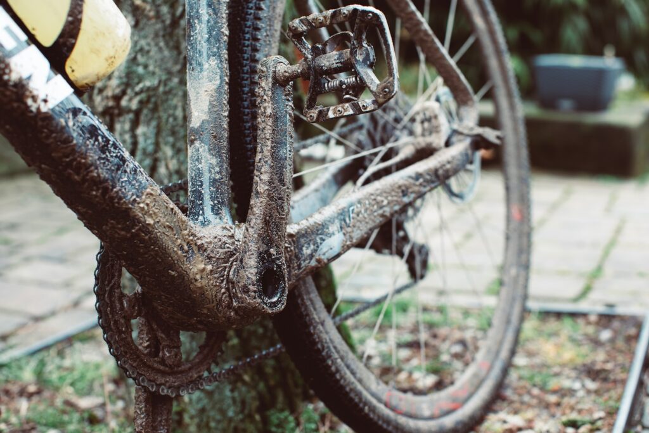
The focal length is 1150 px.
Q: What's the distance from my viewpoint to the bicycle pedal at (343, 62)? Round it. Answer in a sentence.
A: The camera is separated from the bicycle pedal at (343, 62) by 102 centimeters.
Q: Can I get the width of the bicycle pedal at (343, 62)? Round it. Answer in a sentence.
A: The width across the bicycle pedal at (343, 62) works out to 9 centimeters.
